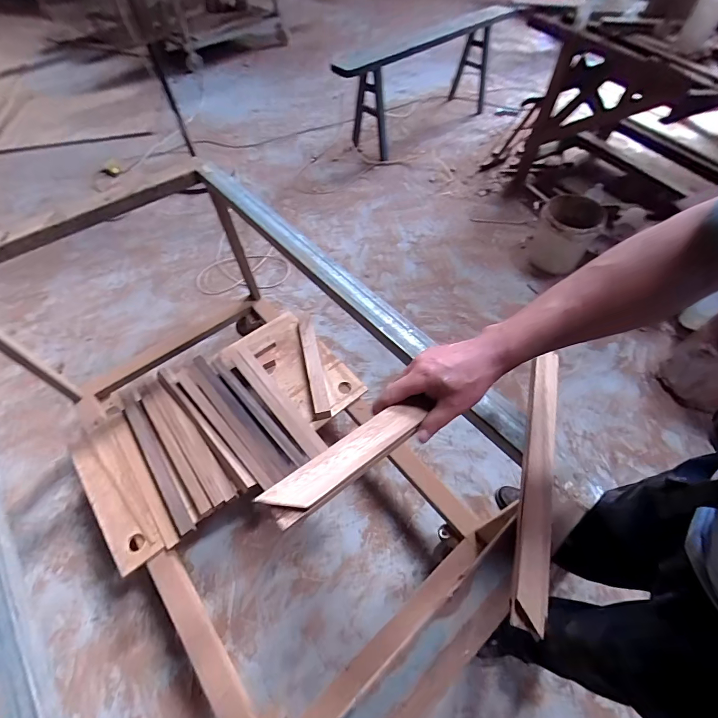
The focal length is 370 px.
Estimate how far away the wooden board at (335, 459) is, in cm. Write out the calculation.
Endpoints: (271, 512), (431, 402)
Physical size ~ 19.7 cm
Size in the image = sqrt((431 - 271)**2 + (512 - 402)**2) = 194 px
Distance = focal length * physical size / size in the image = 370 * 19.7 / 194 = 37.6 cm
